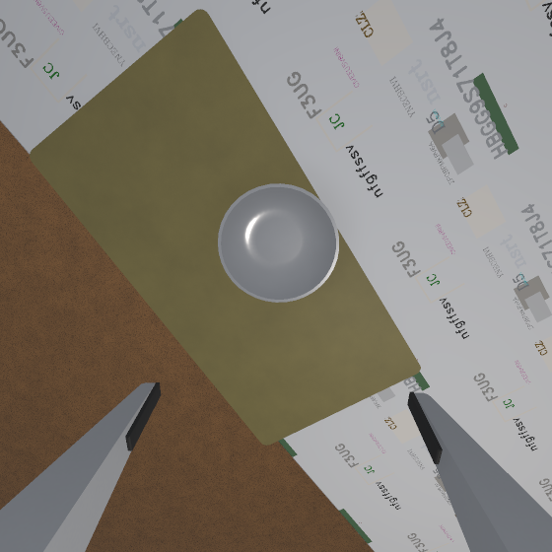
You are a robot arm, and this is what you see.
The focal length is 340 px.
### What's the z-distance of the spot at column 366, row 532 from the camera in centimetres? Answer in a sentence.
The camera sees the spot at column 366, row 532 at a depth of 47.4 cm.

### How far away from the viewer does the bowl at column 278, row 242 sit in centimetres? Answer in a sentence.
The bowl at column 278, row 242 sits 34.4 cm from the camera.

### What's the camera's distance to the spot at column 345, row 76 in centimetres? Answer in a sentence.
Seen from the camera, the spot at column 345, row 76 lies at a depth of 29.9 cm.

